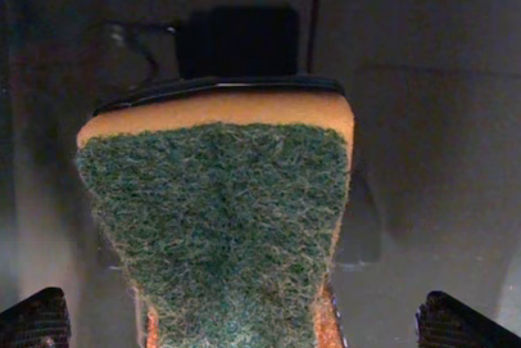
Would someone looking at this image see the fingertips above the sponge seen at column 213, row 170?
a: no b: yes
a
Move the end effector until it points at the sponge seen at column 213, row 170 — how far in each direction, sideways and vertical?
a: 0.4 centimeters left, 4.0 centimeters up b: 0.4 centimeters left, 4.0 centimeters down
a
